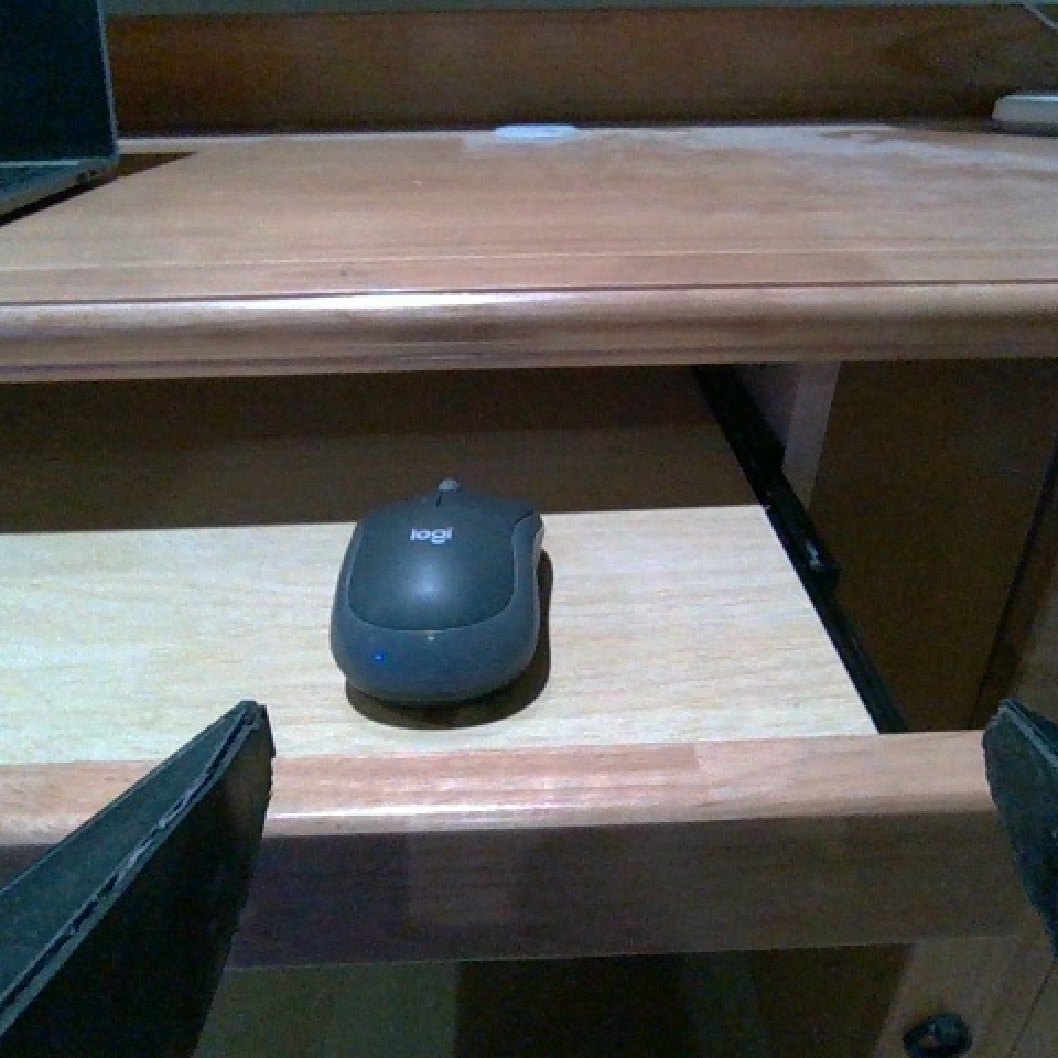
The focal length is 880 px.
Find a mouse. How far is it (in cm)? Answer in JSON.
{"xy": [433, 627], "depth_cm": 22.3}
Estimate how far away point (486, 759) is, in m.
0.187
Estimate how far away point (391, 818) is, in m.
0.177
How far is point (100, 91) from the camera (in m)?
0.491
